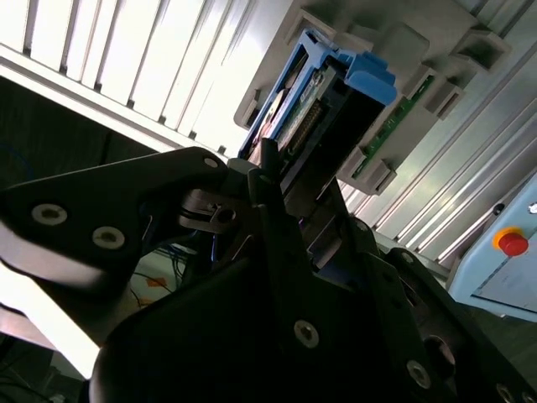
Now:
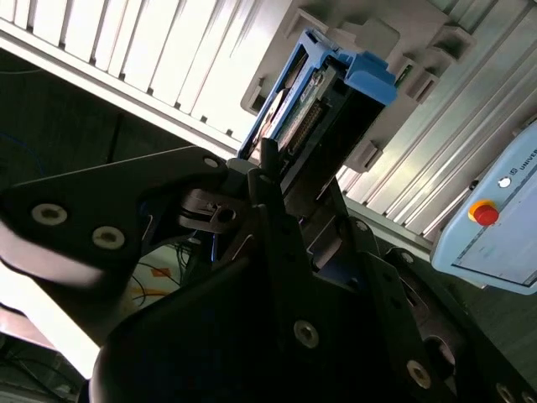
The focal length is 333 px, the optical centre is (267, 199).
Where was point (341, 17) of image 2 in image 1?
[350, 19]
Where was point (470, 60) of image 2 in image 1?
[500, 70]
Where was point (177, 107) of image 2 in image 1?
[162, 122]
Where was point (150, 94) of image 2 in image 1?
[131, 107]
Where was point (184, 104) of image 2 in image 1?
[169, 118]
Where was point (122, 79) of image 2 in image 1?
[97, 90]
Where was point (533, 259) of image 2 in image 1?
out of view
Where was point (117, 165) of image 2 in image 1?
on the gripper
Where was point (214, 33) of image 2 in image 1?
[202, 38]
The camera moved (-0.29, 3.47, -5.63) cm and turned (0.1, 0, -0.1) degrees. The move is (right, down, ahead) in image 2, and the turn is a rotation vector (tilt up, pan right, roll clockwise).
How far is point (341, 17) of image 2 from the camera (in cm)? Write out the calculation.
In image 1: (350, 19)
Lens distortion: small
With the camera's turn undone = (350, 19) rotated by (-0.1, 0, 0.1) degrees = (350, 20)
Parallax in x = 350 - 341 = 9 px, too small to triangulate
Estimated depth ≈ 38.7 cm
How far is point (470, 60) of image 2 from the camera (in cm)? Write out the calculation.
In image 1: (500, 70)
Lens distortion: small
With the camera's turn undone = (500, 70) rotated by (-0.1, 0, 0.1) degrees = (500, 71)
Parallax in x = 500 - 470 = 30 px
Pixels from centre = 500 - 267 = 233 px
Depth = (focal length · move right - pixels from centre · move ahead) / parallax = (333 · (-0.29) - 233 · (-5.63)) / 30 = (-96.57 - (-1311.79)) / 30 = 1215.22 / 30 = 40.5 cm
